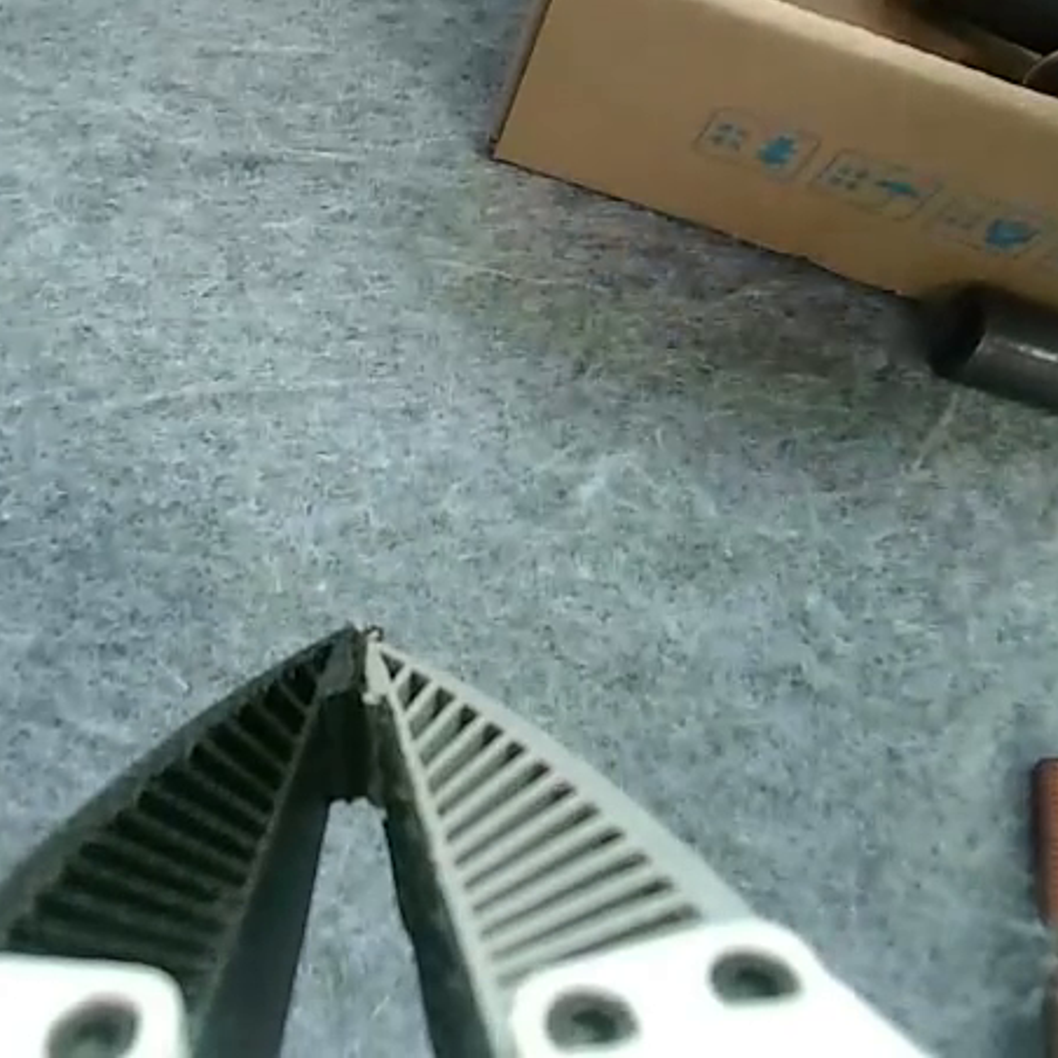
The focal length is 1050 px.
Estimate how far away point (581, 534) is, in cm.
18.3
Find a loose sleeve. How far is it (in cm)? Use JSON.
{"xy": [1042, 356], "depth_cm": 19.2}
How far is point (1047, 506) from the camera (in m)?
0.198
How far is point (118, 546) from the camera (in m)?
0.172
